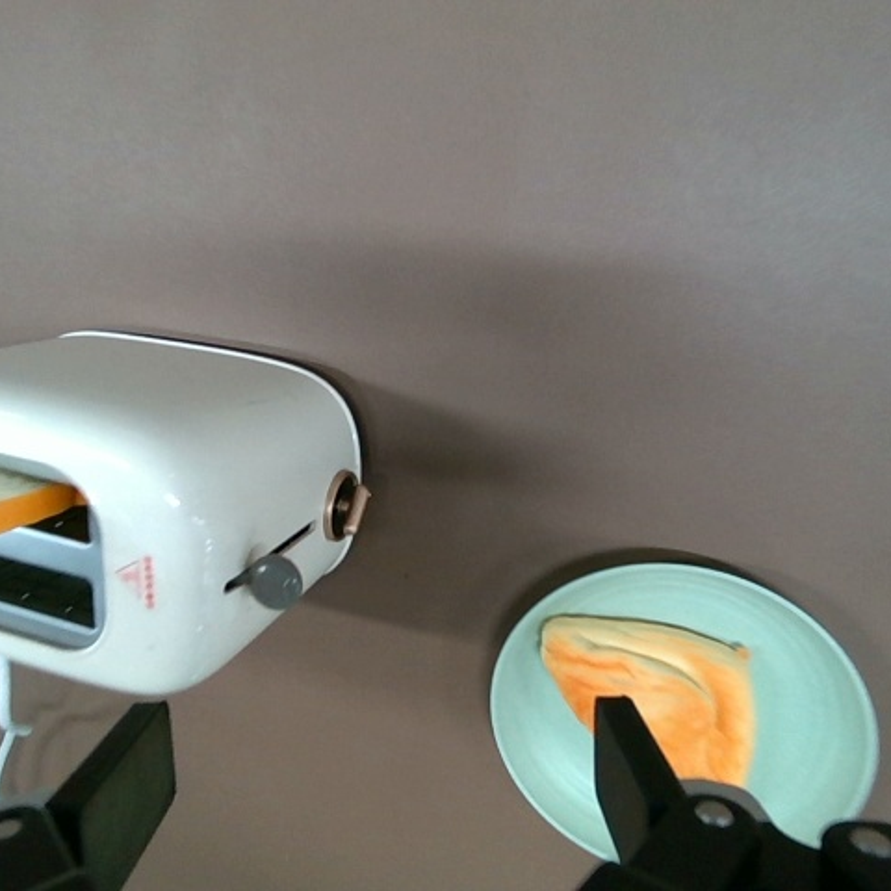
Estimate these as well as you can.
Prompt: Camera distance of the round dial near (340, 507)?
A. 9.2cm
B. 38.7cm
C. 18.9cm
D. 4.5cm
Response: B

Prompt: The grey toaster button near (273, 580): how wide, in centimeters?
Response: 2.2cm.

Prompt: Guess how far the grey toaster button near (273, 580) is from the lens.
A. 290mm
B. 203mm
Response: A

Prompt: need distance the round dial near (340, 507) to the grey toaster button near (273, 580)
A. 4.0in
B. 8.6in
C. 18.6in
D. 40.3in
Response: A

